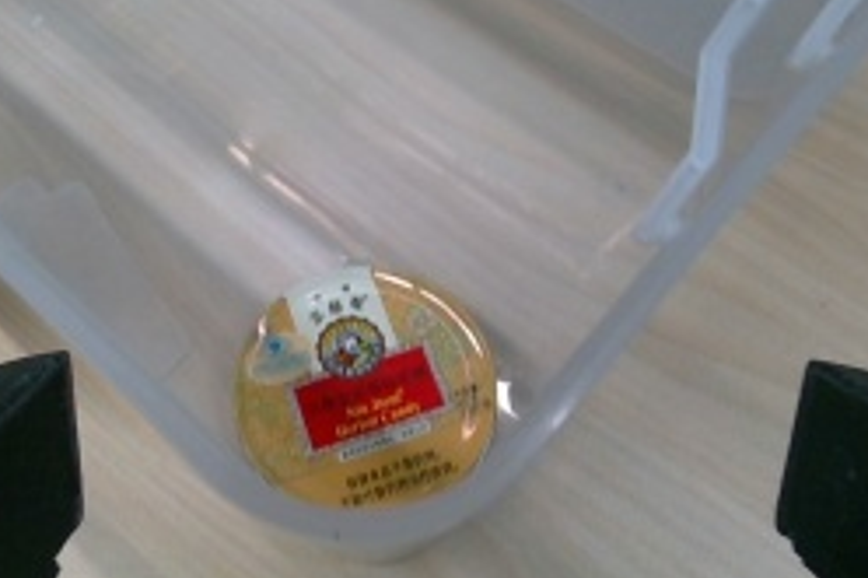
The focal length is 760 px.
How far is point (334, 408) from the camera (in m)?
0.20
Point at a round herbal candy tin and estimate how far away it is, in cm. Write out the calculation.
Location: (365, 387)
Edges: (239, 387), (495, 387)
Size in the image = 495 − 239 = 256 px
Actual size ≈ 6.8 cm
Depth = focal length × actual size ÷ size in the image = 760 × 6.8 ÷ 256 = 20.2 cm
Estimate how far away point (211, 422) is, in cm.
22.6
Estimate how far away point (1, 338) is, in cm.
23.9
